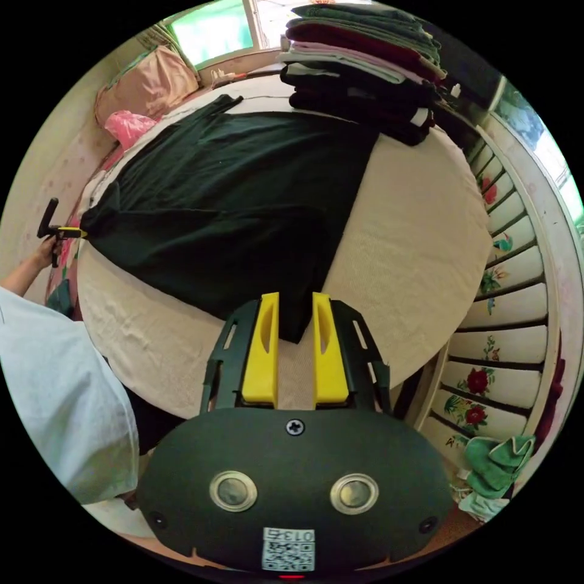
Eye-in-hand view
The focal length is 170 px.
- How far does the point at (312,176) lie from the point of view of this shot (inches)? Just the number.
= 7.7
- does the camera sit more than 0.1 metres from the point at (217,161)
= yes
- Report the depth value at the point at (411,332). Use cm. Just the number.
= 15.7
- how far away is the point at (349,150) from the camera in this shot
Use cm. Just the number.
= 20.2
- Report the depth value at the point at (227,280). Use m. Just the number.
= 0.177
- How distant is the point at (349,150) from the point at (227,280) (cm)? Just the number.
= 27.0
